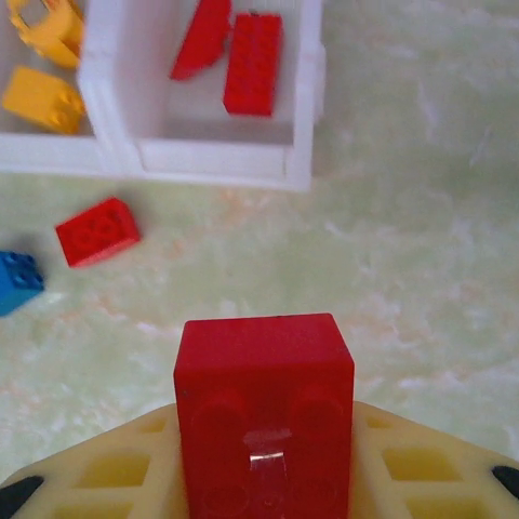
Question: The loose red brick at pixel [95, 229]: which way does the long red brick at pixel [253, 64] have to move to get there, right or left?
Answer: left

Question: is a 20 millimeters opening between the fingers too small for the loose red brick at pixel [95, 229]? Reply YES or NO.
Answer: YES.

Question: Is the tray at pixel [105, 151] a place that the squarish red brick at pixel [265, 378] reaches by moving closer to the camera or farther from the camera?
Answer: farther

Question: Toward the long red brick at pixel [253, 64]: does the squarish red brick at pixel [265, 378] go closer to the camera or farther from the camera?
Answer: farther

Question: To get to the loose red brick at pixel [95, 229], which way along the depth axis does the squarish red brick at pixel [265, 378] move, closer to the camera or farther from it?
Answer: farther

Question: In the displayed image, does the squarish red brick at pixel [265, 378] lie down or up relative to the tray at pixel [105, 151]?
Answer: down

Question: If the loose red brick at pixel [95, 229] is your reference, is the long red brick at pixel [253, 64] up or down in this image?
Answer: up

